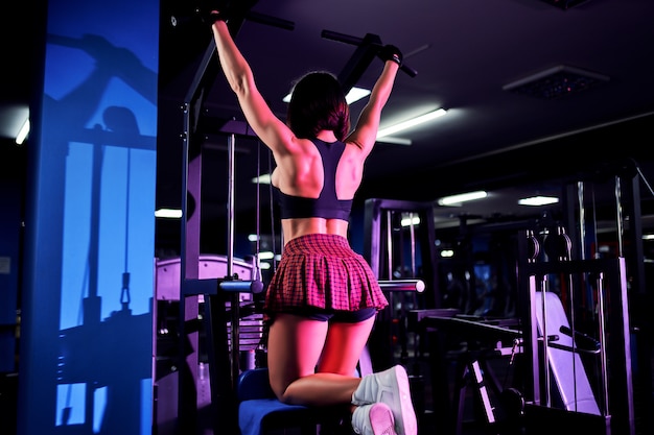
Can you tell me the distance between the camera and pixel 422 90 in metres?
5.52

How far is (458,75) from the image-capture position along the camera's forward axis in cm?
517

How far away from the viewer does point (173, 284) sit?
330 cm

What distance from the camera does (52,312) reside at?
234 cm

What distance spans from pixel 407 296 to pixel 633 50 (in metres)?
8.75

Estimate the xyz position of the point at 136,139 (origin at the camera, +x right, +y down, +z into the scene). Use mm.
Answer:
(-845, -347, 2602)

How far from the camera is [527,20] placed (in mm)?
4094

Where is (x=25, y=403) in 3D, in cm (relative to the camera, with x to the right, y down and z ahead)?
(-118, 73, 230)

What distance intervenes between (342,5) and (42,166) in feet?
7.46

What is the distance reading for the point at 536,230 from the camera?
4422mm

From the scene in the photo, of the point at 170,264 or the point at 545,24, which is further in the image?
the point at 545,24

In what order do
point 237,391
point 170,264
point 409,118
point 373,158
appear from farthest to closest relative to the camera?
point 373,158 → point 409,118 → point 170,264 → point 237,391

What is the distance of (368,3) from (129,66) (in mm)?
1812

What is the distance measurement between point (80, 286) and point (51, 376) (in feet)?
1.19

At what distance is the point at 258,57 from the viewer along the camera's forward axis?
468cm

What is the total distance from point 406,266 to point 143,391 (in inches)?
517

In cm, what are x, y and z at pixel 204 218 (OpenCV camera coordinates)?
(-307, 3, 1466)

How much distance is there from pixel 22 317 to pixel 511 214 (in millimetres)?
12429

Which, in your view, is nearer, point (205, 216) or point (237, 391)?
point (237, 391)

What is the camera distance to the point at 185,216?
236 centimetres

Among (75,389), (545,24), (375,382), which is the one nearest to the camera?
(375,382)

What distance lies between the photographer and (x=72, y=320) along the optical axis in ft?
7.79

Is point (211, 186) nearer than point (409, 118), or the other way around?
point (409, 118)
